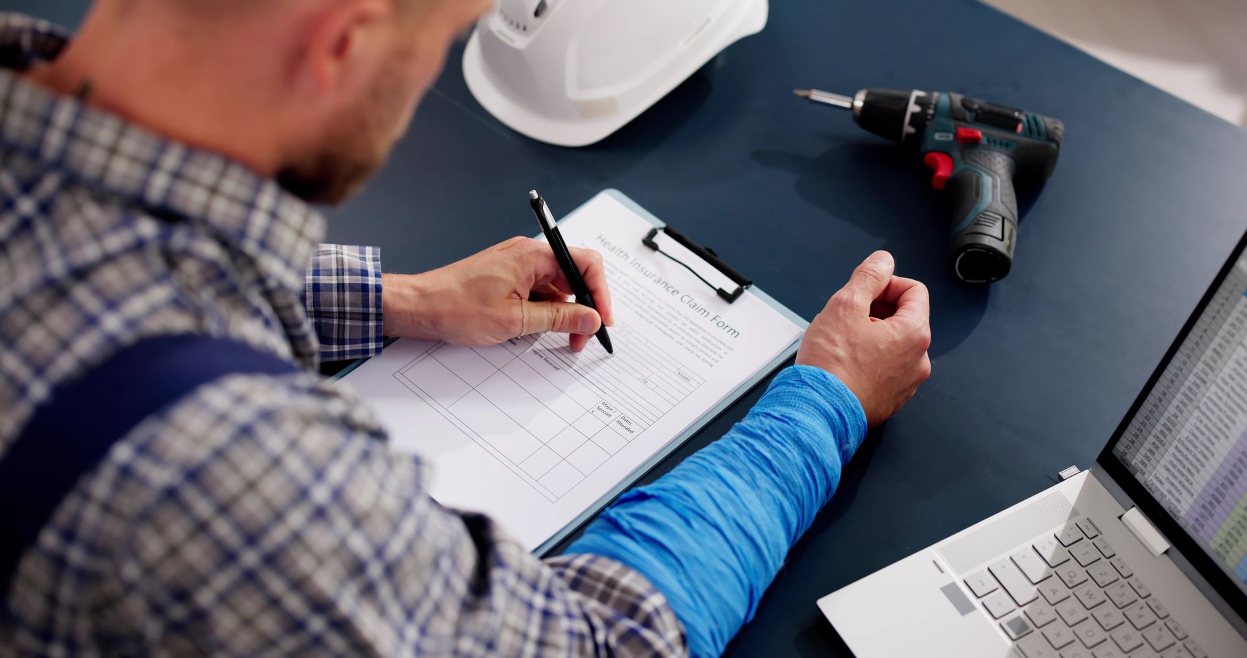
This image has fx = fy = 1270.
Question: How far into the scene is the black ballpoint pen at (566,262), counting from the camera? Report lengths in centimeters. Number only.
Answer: 100.0

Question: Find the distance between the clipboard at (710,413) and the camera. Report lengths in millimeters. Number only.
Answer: 970

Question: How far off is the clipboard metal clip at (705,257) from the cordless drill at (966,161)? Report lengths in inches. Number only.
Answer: 9.8

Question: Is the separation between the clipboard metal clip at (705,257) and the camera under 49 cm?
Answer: no

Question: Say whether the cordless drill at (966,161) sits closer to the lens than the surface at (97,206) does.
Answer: no

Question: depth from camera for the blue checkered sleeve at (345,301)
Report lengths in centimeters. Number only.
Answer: 97.5

